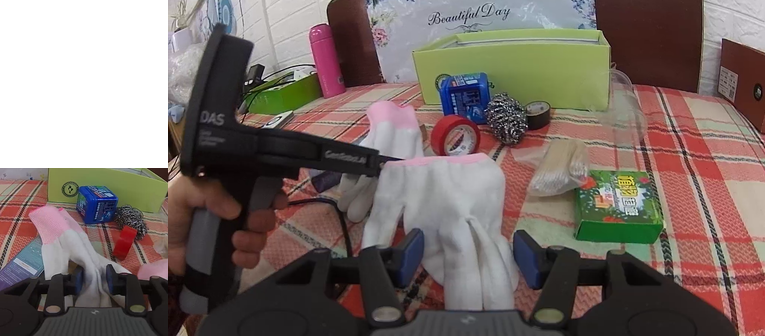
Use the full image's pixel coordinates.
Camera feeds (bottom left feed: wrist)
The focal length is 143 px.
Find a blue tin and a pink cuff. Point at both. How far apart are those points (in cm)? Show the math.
Blue tin: at (97, 204), depth ~ 22.7 cm
Pink cuff: at (50, 224), depth ~ 15.5 cm
Difference in the image plane ~ 6.5 cm
Depth difference = 22.7 - 15.5 = 7.2 cm
Distance = sqrt(difference in the image plane**2 + depth difference**2) = sqrt(6.5**2 + 7.2**2) = 9.7 cm
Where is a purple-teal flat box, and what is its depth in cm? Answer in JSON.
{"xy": [20, 266], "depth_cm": 13.4}
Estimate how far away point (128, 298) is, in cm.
6.7
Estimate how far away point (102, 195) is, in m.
0.231
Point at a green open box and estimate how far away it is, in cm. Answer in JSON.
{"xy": [102, 180], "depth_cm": 26.9}
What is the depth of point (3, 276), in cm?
11.9
